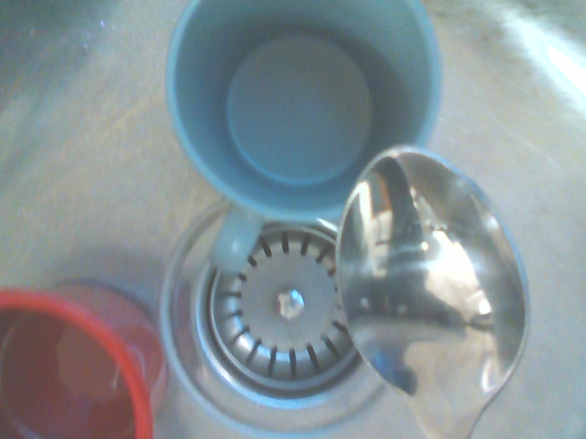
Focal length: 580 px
- distance camera to pixel (142, 65): 280 millimetres.
- pixel (305, 50) camera depth: 267 millimetres.
- pixel (264, 168) observed depth: 267 millimetres.
- measured distance pixel (496, 8) to pixel (505, 209): 95 millimetres.
- pixel (266, 114) distance to camera: 267 millimetres.
- estimated depth of pixel (496, 8): 274 millimetres.
- viewer distance to pixel (323, 94): 268 millimetres.
